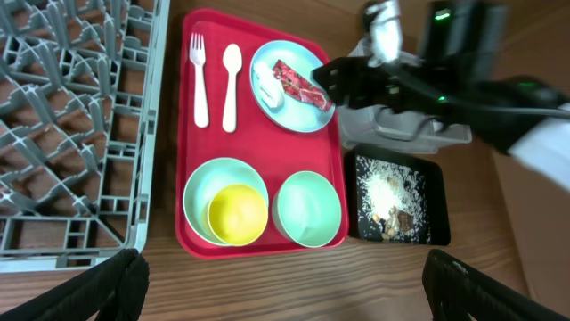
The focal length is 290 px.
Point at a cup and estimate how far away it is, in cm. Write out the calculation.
Pixel: (237, 214)
Endpoints: (237, 184), (237, 245)
Span in pixels = 245 - 184 = 61 px
Physical span ≈ 7.4 cm
Distance = focal length · physical span / span in pixels = 290 · 7.4 / 61 = 35.2 cm
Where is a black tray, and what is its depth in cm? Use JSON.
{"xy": [397, 196], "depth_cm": 61.4}
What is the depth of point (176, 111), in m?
0.433
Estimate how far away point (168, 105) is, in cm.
42.9
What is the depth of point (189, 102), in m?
0.441
